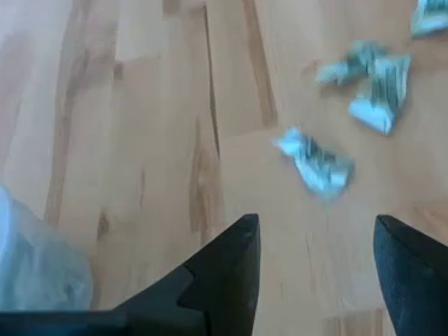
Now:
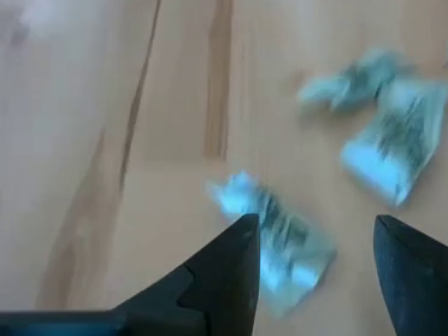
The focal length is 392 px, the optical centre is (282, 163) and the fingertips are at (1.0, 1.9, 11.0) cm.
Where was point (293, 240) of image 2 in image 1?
[328, 160]
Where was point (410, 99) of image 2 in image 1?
[386, 68]
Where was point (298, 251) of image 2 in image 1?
[332, 166]
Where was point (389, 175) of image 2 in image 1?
[379, 117]
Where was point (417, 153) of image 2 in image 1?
[394, 101]
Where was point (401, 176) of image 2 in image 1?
[386, 116]
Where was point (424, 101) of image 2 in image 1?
[395, 68]
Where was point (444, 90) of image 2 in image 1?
[408, 59]
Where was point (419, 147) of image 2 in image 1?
[395, 97]
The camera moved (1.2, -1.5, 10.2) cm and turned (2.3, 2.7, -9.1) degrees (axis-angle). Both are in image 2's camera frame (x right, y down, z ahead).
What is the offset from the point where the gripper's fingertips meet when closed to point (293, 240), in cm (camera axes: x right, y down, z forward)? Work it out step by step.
Same point in image 1: (328, 160)
Lens distortion: small
Without the rotation = (328, 160) rotated by (-2.3, -2.7, 9.1) degrees = (308, 181)
Shift in y = 181 - 240 = -59 px
Pixels from centre = 181 - 163 = 18 px
Depth = (focal length · move down - pixels from centre · move ahead) / shift = (392 · (-1.5) - 18 · 10.2) / (-59) = (-588 - 183.6) / (-59) = -771.6 / (-59) = 13.1 cm
Right of the camera = (x - centre x) · depth / focal length = (293 - 282) · 13.1 / 392 = 0.4 cm
Down from the camera = (y - centre y) · depth / focal length = (240 - 163) · 13.1 / 392 = 2.6 cm
Offset = (right, down, depth) - fingertips = (0.4, 2.6, 13.1) - (1.0, 1.9, 11.0) = (-0.6, 0.7, 2.1) cm
Between the fingers? no
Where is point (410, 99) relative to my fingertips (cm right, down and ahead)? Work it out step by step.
Same point in image 1: (386, 68)
Lens distortion: small
Without the rotation = (386, 68) rotated by (-2.3, -2.7, 9.1) degrees = (378, 101)
Shift in x = 378 - 410 = -32 px
Pixels from centre = 378 - 282 = 96 px
Depth = (focal length · move right - pixels from centre · move ahead) / shift = (392 · 1.2 - 96 · 10.2) / (-32) = (470.4 - 979.2) / (-32) = -508.8 / (-32) = 15.9 cm
Right of the camera = (x - centre x) · depth / focal length = (410 - 282) · 15.9 / 392 = 5.2 cm
Down from the camera = (y - centre y) · depth / focal length = (99 - 163) · 15.9 / 392 = -2.6 cm
Offset = (right, down, depth) - fingertips = (5.2, -2.6, 15.9) - (1.0, 1.9, 11.0) = (4.2, -4.5, 4.9) cm
Between the fingers? no
